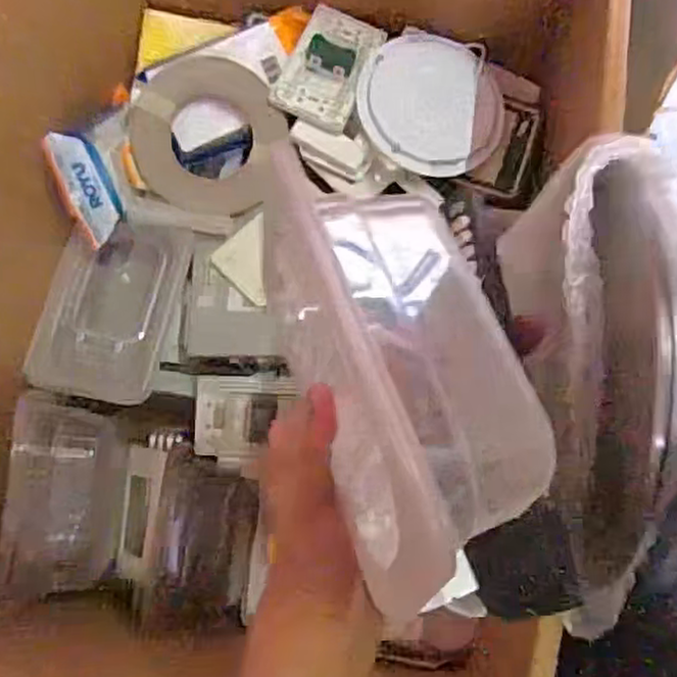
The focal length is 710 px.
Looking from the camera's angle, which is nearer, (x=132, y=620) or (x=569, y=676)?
(x=569, y=676)

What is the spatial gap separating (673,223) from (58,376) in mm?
508

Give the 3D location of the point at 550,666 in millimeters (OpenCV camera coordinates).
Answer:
(120, 185, 380)

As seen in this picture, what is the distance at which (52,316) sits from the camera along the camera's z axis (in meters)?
0.623

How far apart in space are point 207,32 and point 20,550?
0.489 m

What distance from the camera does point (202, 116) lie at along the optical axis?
25.40 inches

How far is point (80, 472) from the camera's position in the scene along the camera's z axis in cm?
60.6

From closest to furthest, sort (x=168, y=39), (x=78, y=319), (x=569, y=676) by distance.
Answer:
(x=569, y=676) < (x=78, y=319) < (x=168, y=39)

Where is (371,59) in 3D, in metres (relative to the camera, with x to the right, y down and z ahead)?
(0.032, -0.250, 0.650)

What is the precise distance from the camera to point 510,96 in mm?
670

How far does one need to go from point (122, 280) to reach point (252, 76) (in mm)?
215

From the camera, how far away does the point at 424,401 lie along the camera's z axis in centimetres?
29.0

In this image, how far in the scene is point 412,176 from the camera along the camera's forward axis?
2.145 ft

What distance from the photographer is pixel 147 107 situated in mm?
639

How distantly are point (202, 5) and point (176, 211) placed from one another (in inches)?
7.98

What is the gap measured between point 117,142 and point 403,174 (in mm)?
248

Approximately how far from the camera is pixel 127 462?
652mm

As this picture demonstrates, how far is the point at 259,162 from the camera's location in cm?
65.4

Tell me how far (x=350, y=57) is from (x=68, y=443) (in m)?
0.413

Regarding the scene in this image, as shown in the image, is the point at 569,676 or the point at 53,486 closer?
the point at 569,676

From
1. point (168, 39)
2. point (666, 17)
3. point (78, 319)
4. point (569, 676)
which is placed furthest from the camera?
point (666, 17)

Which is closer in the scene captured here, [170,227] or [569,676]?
[569,676]

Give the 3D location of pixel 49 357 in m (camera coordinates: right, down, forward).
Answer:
(-0.237, 0.017, 0.610)
